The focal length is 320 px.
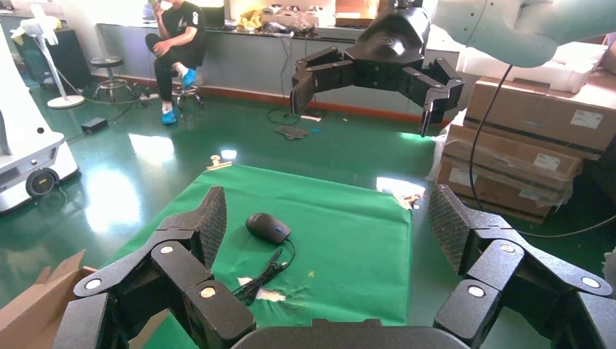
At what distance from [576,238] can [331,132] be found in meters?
1.87

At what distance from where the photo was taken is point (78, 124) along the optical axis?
2960mm

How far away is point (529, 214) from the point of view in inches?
71.04

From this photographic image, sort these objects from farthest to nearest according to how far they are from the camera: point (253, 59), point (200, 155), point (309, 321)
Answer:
1. point (253, 59)
2. point (200, 155)
3. point (309, 321)

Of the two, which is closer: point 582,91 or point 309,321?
point 309,321

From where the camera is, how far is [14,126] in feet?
5.88

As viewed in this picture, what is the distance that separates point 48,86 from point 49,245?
3.05 meters

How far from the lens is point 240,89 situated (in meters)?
3.55

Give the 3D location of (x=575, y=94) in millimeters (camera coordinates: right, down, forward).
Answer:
(1287, -403, 1510)

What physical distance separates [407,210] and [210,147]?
213.8 centimetres

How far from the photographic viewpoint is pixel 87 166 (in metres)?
2.36

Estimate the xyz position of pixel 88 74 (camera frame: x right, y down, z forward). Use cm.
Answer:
(-272.7, -128.5, 387.2)

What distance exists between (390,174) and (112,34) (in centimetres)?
358.9

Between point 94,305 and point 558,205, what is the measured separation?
2174mm

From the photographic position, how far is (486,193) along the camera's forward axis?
1.88 m

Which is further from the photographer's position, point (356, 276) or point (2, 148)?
point (2, 148)

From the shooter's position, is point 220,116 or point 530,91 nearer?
point 530,91

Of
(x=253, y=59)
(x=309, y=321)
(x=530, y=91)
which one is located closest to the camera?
(x=309, y=321)

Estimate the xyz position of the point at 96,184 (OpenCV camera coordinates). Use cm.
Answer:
(-147.4, 4.1, 217.6)

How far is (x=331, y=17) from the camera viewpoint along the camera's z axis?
2946 mm

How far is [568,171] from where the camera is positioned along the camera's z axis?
157.6 centimetres

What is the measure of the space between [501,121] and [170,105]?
280.5cm

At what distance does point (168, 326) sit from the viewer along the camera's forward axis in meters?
0.53
